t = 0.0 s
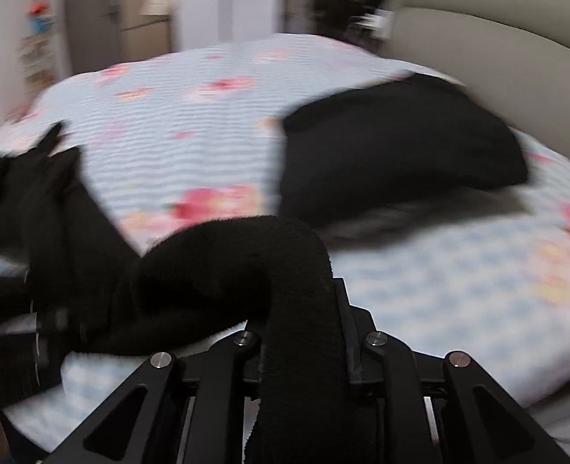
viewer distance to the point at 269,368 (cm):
6.4
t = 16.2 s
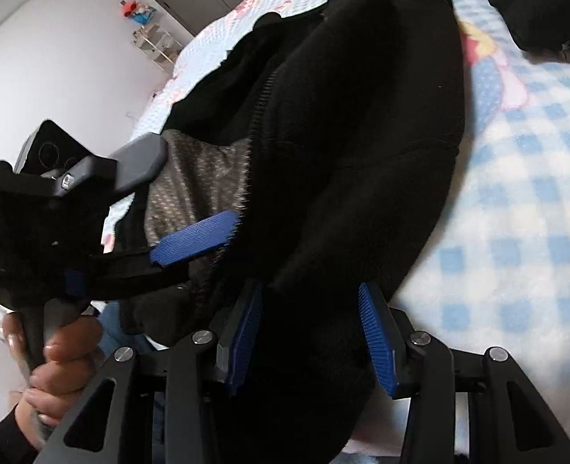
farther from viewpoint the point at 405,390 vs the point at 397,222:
point at 397,222
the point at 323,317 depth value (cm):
13.2
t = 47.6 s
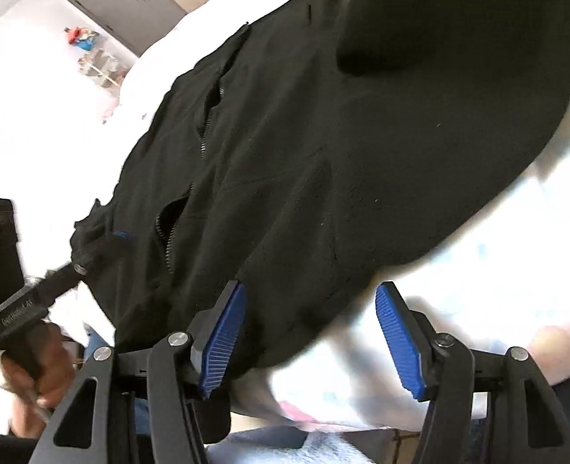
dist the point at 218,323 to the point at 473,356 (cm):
8.5
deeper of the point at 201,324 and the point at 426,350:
point at 201,324
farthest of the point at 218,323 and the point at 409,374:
point at 218,323
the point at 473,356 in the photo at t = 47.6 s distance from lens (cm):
6.1
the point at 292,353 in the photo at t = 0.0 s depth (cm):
6.8
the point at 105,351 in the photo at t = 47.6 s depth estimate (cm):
7.1
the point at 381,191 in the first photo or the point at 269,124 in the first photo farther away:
point at 269,124 in the first photo
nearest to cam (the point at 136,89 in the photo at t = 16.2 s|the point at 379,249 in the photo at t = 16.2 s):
point at 379,249 in the photo at t = 16.2 s
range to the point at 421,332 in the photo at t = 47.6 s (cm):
7.6
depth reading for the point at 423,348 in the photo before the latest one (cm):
7.1
